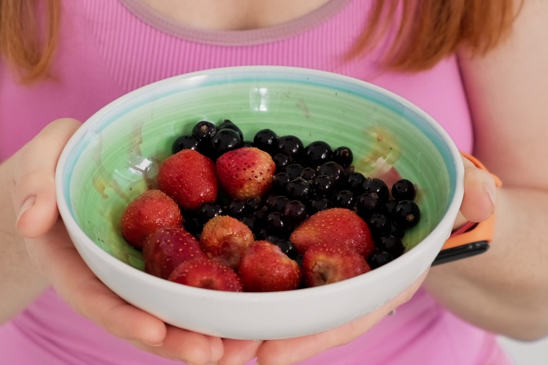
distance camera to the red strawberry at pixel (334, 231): 0.53 m.
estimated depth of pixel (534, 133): 0.68 m.
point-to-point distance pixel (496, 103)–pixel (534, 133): 0.03 m.
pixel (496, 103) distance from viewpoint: 0.68 m.
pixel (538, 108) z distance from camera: 0.68 m.
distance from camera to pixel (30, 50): 0.63 m.
